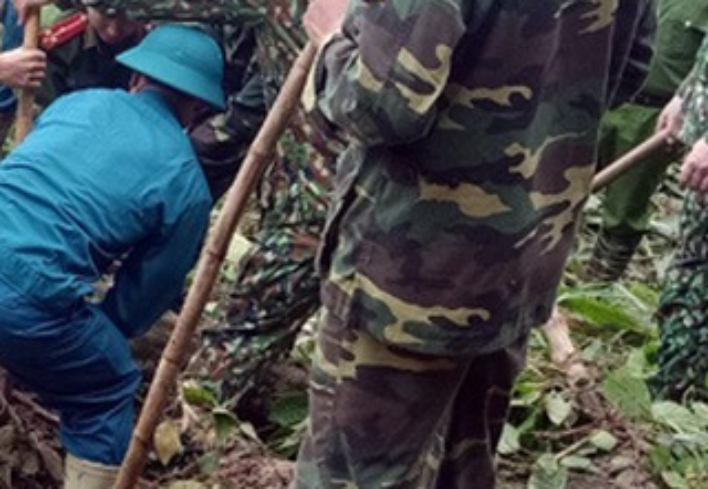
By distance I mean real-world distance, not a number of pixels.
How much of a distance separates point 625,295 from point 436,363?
296cm

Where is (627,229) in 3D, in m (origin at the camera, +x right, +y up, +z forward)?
(1.04, 0.06, 5.90)

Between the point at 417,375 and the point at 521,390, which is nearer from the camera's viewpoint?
the point at 417,375

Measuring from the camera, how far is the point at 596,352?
5080 mm

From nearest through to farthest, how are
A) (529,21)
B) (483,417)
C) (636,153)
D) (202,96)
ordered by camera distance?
(529,21) < (483,417) < (202,96) < (636,153)

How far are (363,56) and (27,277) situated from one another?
1361 millimetres

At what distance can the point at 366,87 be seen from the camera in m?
2.42

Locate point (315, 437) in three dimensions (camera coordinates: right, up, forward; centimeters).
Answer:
(-7, -36, 279)

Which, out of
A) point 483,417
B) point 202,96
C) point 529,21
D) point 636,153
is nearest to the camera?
point 529,21

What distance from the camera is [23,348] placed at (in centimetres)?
355

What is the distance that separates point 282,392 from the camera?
461 centimetres

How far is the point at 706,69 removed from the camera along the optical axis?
458 cm

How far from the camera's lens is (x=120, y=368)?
378 centimetres

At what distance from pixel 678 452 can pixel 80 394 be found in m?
1.71

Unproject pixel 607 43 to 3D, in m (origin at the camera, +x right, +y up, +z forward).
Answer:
(0.43, 0.35, 2.64)

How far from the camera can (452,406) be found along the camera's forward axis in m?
2.98

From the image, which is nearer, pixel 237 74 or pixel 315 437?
pixel 315 437

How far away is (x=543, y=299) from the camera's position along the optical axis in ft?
9.22

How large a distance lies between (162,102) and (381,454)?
146 centimetres

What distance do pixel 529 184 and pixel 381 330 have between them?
0.36 metres

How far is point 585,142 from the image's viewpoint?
2695 mm

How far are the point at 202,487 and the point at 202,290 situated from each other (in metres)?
1.04

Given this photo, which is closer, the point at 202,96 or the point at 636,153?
the point at 202,96
